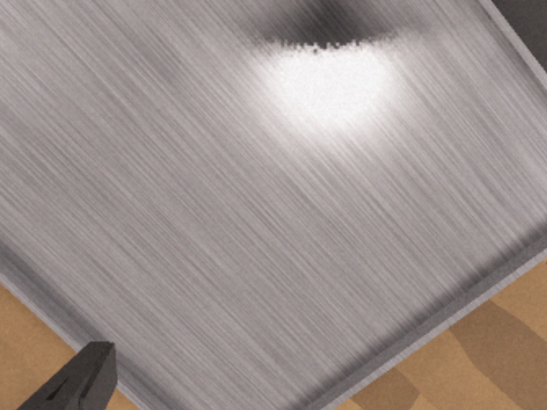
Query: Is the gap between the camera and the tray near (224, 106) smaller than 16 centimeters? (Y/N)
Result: N
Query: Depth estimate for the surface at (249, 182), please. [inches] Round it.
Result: About 11 inches
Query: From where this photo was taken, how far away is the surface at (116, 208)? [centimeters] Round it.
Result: About 30 centimeters
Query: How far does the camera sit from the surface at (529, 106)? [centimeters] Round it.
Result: About 27 centimeters
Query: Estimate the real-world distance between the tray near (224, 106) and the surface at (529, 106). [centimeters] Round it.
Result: About 12 centimeters
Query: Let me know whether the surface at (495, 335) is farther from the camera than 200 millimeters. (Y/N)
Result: Y
